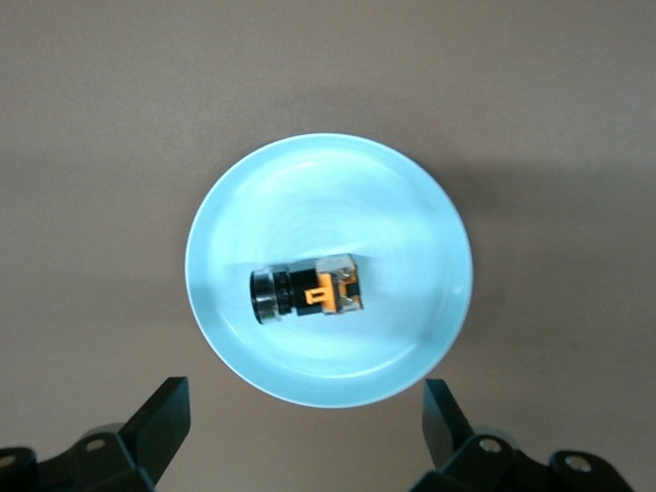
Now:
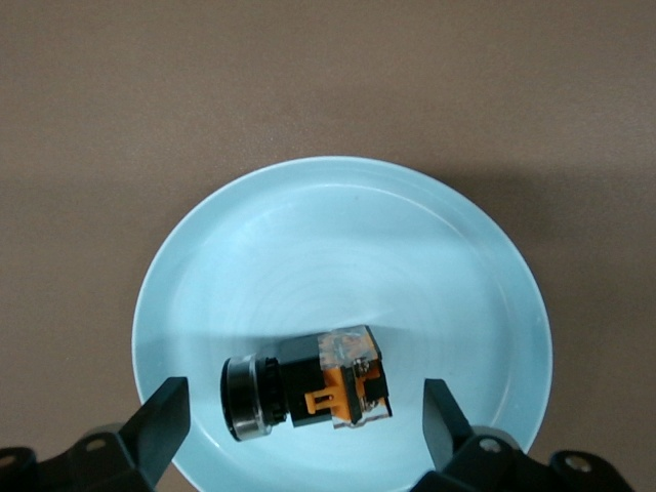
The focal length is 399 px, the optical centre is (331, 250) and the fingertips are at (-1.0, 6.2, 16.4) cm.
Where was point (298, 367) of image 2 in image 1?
[301, 274]
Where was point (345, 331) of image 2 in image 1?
[334, 256]
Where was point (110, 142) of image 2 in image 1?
[169, 117]
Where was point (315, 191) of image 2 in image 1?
[317, 157]
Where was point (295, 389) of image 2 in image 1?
[298, 288]
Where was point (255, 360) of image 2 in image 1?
[272, 272]
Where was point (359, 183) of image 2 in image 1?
[348, 153]
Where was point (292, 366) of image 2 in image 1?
[297, 273]
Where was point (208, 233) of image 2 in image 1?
[240, 184]
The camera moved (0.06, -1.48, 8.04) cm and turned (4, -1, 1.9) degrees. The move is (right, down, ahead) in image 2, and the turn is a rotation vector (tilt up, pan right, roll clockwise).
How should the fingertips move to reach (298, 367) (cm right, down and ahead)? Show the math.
In image 1: (301, 274)
Lens distortion: small
Without the rotation = (301, 274) rotated by (-4, 1, -1.9) degrees = (309, 303)
Parallax in y = 303 - 367 = -64 px
Pixels from centre = 303 - 250 = 53 px
Depth = (focal length * move down - pixels from centre * move ahead) / parallax = (399 * (-1.48) - 53 * 8.04) / (-64) = (-590.52 - 426.12) / (-64) = -1016.64 / (-64) = 15.9 cm
Right of the camera = (x - centre x) * depth / focal length = (298 - 331) * 15.9 / 399 = -1.3 cm
Down from the camera = (y - centre y) * depth / focal length = (367 - 250) * 15.9 / 399 = 4.7 cm
Offset = (right, down, depth) - fingertips = (-1.3, 4.7, 15.9) - (-1.0, 6.2, 16.4) = (-0.3, -1.5, -0.5) cm
Between the fingers? maybe
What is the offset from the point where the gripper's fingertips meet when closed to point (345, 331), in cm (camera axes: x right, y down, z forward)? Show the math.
In image 1: (334, 256)
Lens distortion: small
Without the rotation = (334, 256) rotated by (-4, 1, -1.9) degrees = (342, 284)
Parallax in y = 284 - 331 = -47 px
Pixels from centre = 284 - 250 = 34 px
Depth = (focal length * move down - pixels from centre * move ahead) / parallax = (399 * (-1.48) - 34 * 8.04) / (-47) = (-590.52 - 273.36) / (-47) = -863.88 / (-47) = 18.4 cm
Right of the camera = (x - centre x) * depth / focal length = (345 - 331) * 18.4 / 399 = 0.6 cm
Down from the camera = (y - centre y) * depth / focal length = (331 - 250) * 18.4 / 399 = 3.7 cm
Offset = (right, down, depth) - fingertips = (0.6, 3.7, 18.4) - (-1.0, 6.2, 16.4) = (1.6, -2.5, 2.0) cm
Between the fingers? no
